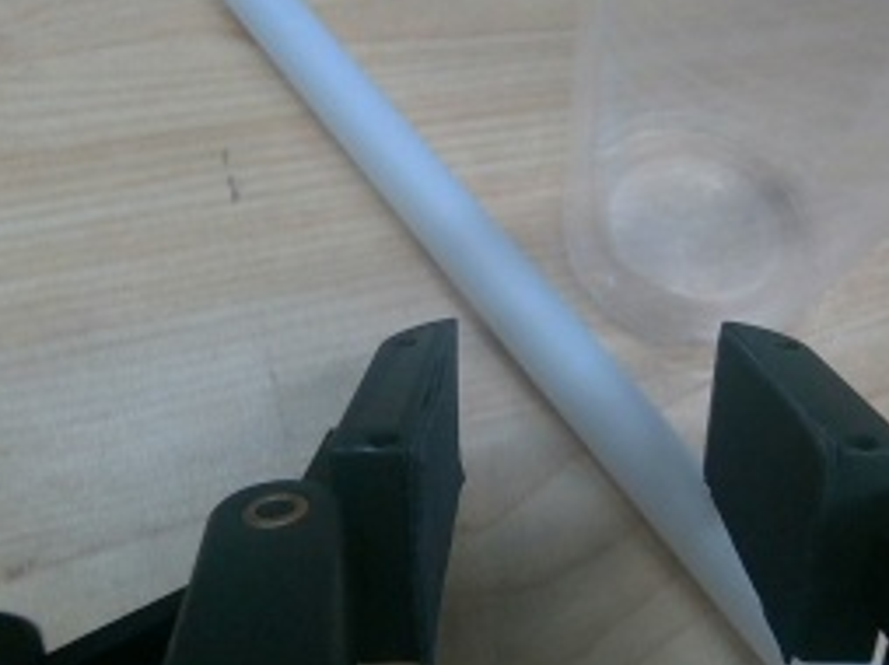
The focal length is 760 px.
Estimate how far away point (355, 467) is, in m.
0.07
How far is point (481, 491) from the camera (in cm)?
11.7
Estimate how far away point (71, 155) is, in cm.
13.7
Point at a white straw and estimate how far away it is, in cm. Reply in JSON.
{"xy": [603, 404], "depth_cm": 11.6}
